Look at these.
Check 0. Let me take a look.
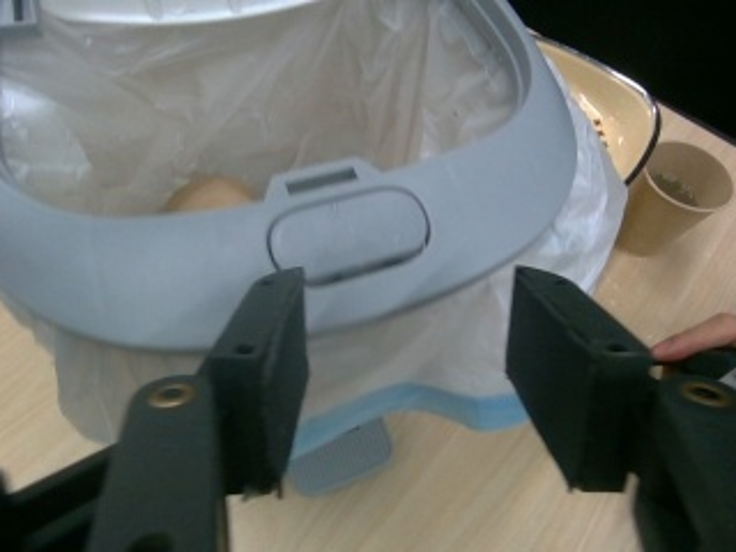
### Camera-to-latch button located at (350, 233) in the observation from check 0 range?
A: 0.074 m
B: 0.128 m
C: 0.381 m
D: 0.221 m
B

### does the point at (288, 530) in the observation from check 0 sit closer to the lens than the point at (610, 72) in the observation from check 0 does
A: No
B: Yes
B

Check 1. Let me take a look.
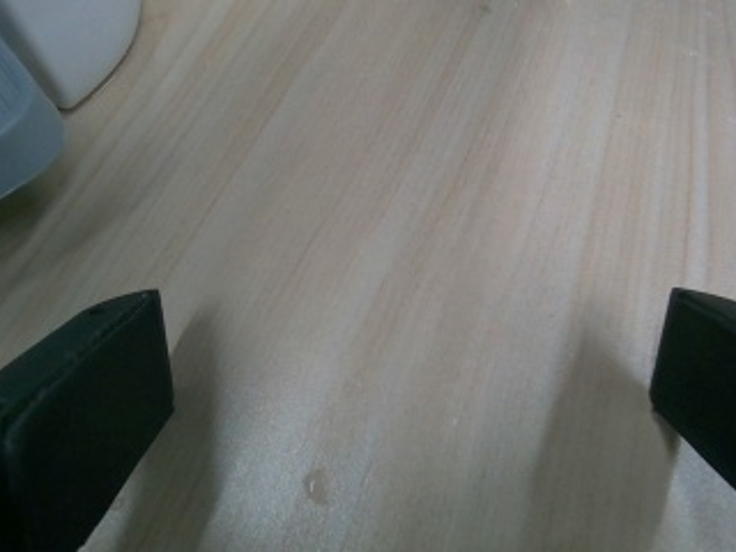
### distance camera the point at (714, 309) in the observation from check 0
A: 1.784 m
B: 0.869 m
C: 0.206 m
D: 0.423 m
D

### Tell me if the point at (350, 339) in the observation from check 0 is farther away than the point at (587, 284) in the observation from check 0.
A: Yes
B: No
B

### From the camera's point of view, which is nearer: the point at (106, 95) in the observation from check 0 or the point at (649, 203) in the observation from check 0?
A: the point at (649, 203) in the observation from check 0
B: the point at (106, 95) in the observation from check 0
B

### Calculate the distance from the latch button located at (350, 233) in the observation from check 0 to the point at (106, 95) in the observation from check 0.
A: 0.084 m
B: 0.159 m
B

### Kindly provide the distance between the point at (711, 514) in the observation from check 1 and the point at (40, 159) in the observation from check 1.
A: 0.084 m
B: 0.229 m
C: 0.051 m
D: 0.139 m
D

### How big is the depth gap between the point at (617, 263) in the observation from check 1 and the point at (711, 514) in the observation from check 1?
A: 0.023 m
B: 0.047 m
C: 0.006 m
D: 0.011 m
A

